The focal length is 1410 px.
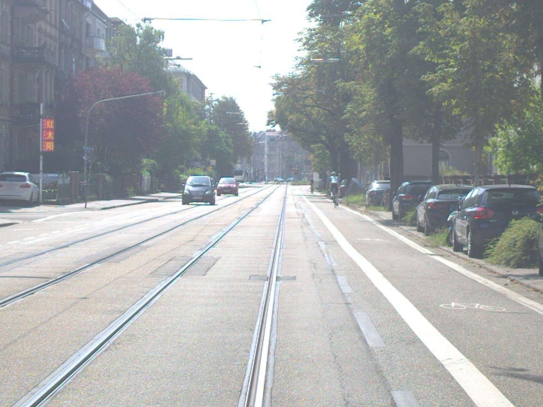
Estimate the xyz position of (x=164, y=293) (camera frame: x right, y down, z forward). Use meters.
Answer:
(-1.39, 1.16, 18.25)

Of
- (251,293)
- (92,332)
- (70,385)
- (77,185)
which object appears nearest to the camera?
(70,385)

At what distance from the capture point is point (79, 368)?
1120 cm

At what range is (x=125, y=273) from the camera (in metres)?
21.2

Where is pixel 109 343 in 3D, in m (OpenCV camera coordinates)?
(-1.49, 1.28, 12.98)

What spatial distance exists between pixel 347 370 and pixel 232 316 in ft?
13.7

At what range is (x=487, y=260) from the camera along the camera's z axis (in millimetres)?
28099

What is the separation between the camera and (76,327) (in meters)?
13.9

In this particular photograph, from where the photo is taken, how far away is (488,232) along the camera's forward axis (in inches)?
1124

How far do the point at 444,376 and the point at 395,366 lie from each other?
28.7 inches

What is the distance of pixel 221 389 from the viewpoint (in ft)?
33.5

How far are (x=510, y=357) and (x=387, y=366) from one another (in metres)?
1.56

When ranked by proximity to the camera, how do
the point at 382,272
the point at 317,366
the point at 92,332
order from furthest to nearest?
1. the point at 382,272
2. the point at 92,332
3. the point at 317,366

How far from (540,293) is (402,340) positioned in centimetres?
736

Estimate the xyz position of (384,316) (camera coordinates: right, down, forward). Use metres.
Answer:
(1.27, 1.26, 15.74)

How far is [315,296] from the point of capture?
17.9 metres

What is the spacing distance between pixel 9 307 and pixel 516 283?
909 cm

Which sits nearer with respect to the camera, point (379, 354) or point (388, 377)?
point (388, 377)

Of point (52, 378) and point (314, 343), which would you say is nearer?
point (52, 378)

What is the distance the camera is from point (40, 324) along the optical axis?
1423 cm

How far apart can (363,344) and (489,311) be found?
4165 millimetres

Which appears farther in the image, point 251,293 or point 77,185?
point 77,185

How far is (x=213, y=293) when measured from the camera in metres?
17.9
